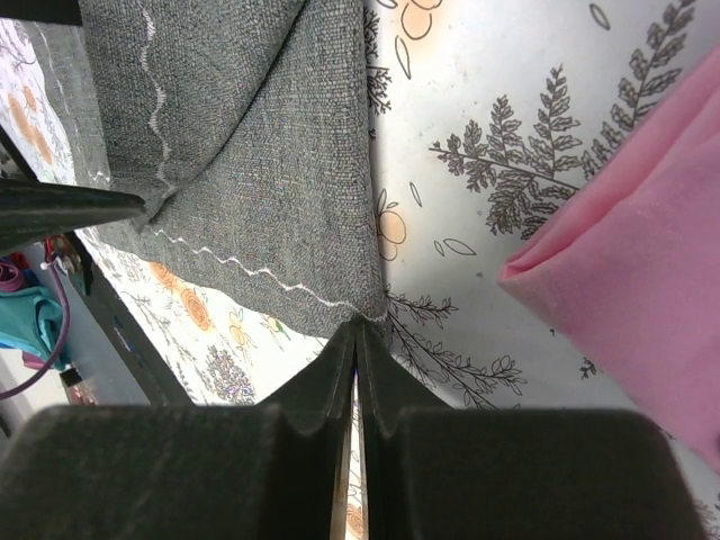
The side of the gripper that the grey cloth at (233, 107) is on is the left.
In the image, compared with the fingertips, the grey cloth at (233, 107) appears higher.
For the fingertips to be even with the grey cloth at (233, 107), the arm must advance 4.9 cm.
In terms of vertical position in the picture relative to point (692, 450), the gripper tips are further up.
